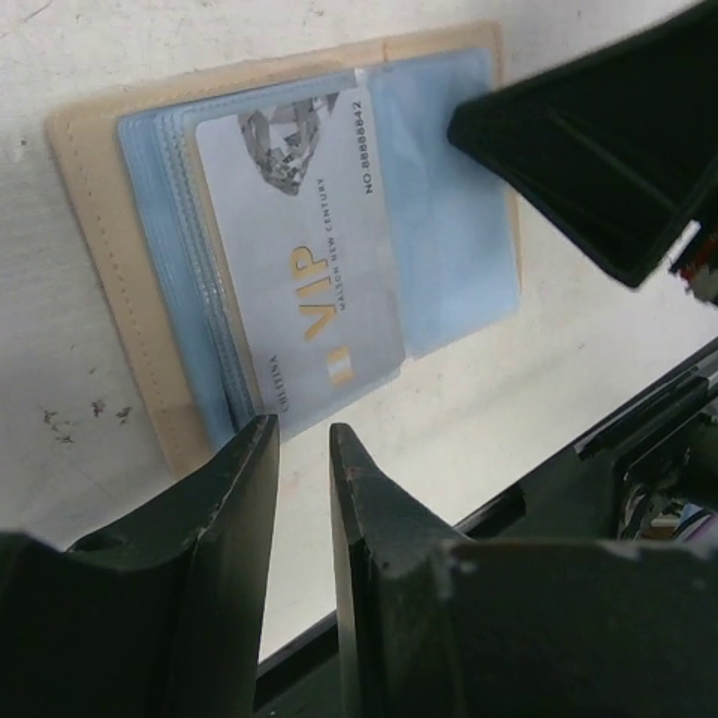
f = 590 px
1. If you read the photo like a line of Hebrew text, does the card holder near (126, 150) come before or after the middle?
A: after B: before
A: after
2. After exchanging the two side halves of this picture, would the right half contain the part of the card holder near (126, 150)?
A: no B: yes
B: yes
